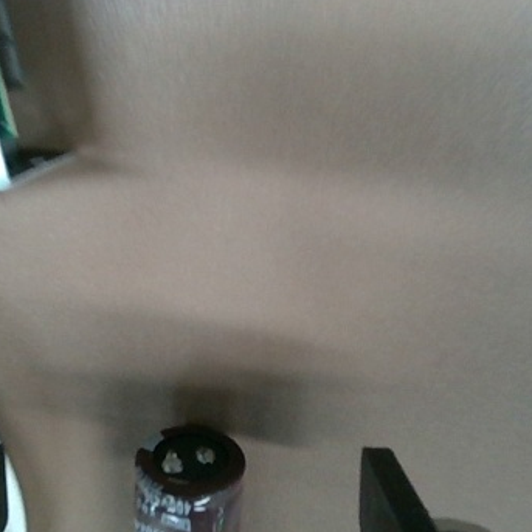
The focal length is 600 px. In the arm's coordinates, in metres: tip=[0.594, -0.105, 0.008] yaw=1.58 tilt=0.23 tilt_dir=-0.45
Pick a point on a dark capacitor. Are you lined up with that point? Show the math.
Dark capacitor: pixel (186, 528)
Spot straight below the gripper: (182, 480)
Offset right in the image ≈ 0.003 m
Offset up in the image ≈ -0.004 m
Image right, in the arm's axes = (cos(yaw), sin(yaw)) = (cos(1.58), sin(1.58)) = (-0.009, 1.000)
Image up, in the arm's axes = (-sin(yaw), cos(yaw)) = (-1.000, -0.009)
Move = offset right × image right + offset up × image up = 0.003 × (-0.009, 1.000) + (-0.004) × (-1.000, -0.009) = (0.004, 0.003) m
Target = tip + move = (0.594, -0.105) + (0.004, 0.003) = (0.598, -0.102) m
Length of the move = √(0.004² + 0.003²) = 0.005 m
Lined up (within 0.02 m)? 0.005 < 0.02, so yes
